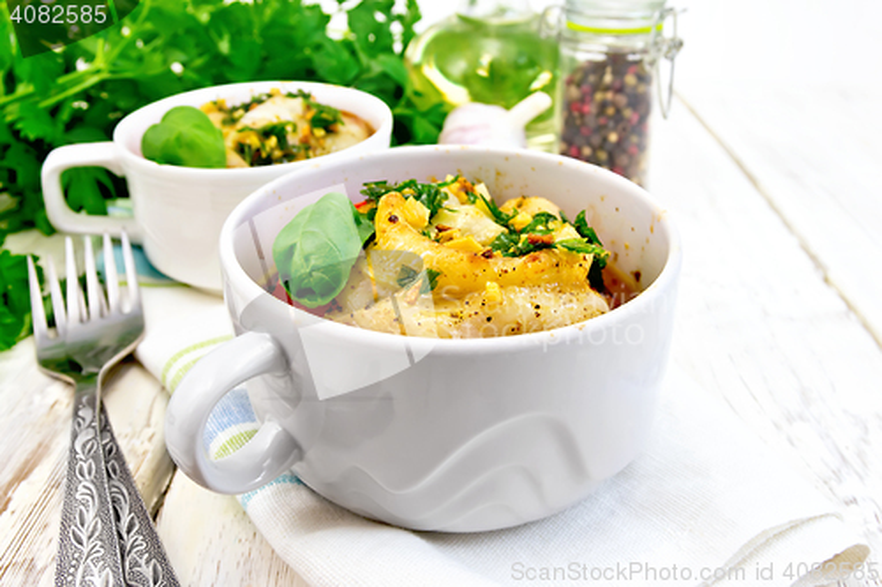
What's the depth to pixel (778, 293)? Answer in a sentence.
Answer:
It's 18.1 inches away.
How far apart, point to point, are pixel (44, 453) and the small white bowl at pixel (431, 386)? Tell me briefly.
Answer:
6.3 inches or so.
For this image, determine the depth of the fresh basil leaf at pixel (318, 251). Answer in a sentence.
Answer:
I'd say 12.0 inches.
Which is more close to camera, pixel (759, 404) or the small white bowl at pixel (431, 386)? Answer in a sentence.
Answer:
The small white bowl at pixel (431, 386) is nearer the lens.
In this picture, how far from the camera is the bowl handle at pixel (207, 397)? Tell me briefly.
Answer:
10.8 inches from the camera.
